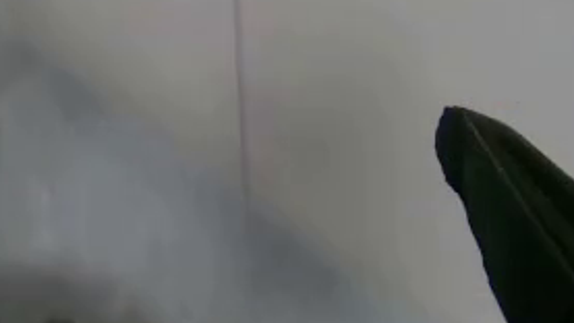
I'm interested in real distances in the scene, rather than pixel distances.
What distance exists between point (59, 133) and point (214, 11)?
500 mm

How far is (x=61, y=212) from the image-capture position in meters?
0.915

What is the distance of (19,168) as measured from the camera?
0.943m

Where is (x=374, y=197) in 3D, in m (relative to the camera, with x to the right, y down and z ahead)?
(0.074, 0.032, 0.640)

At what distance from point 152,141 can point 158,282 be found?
20.8cm

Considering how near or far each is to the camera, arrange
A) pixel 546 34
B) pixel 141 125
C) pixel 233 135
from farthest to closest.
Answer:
pixel 141 125
pixel 233 135
pixel 546 34

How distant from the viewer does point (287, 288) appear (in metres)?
0.872

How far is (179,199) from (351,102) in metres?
0.442

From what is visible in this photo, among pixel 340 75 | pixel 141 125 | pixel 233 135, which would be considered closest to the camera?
pixel 340 75

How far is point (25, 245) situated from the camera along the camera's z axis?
0.895m

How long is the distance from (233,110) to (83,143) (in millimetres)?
368

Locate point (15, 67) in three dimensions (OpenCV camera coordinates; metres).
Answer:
(-0.412, -0.144, 0.974)

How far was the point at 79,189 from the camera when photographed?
3.050 ft

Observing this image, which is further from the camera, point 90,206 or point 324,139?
point 90,206

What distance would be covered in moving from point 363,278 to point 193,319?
8.39 inches

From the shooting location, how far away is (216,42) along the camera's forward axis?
1.960 ft

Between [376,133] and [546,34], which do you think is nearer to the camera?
[546,34]

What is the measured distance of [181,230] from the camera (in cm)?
90.3

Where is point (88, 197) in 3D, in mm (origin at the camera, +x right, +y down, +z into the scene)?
(-279, 52, 923)

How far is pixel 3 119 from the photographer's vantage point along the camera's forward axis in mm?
979

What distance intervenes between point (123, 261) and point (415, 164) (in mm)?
476

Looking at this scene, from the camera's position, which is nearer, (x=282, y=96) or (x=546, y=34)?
(x=546, y=34)

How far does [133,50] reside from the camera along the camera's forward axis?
717 millimetres
